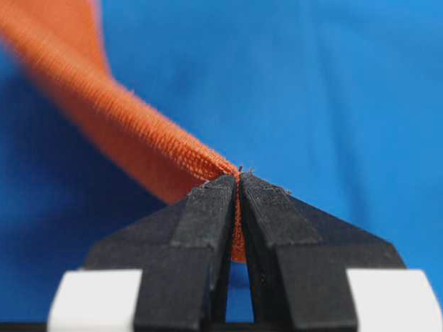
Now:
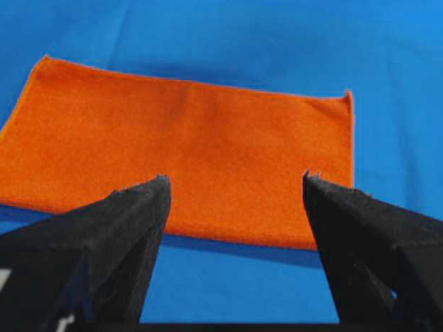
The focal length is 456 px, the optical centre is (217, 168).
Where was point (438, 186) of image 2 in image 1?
[393, 218]
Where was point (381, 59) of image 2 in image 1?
[310, 45]
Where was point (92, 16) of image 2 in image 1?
out of view
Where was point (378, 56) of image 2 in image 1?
[306, 41]
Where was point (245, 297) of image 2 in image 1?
out of view
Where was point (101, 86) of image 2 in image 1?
out of view
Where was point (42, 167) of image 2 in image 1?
out of view
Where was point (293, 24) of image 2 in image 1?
[195, 14]
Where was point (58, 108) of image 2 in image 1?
out of view
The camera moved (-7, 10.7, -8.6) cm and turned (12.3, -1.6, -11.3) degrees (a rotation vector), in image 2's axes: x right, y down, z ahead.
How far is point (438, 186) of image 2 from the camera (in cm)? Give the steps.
Same point in image 1: (393, 218)
Lens distortion: small
Corrected for the turn = (393, 218) rotated by (-12.3, 1.6, 11.3) degrees = (394, 360)
Disparity in y = 360 − 186 = 174 px
Pixels from centre = 360 − 168 = 192 px
Depth = (focal length × move down − pixels from centre × move ahead) ÷ disparity = (456 × 10.7 − 192 × (-8.6)) ÷ 174 = (4879.2 − (-1651.2)) ÷ 174 = 6530.4 ÷ 174 = 37.5 cm
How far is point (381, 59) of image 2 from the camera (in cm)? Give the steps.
Same point in image 1: (310, 45)
Lens distortion: small
Corrected for the turn = (310, 45) rotated by (-12.3, 1.6, 11.3) degrees = (333, 166)
Disparity in y = 166 − 59 = 107 px
Pixels from centre = 166 − 168 = -2 px
Depth = (focal length × move down − pixels from centre × move ahead) ÷ disparity = (456 × 10.7 − (-2) × (-8.6)) ÷ 107 = (4879.2 − 17.2) ÷ 107 = 4862 ÷ 107 = 45.4 cm
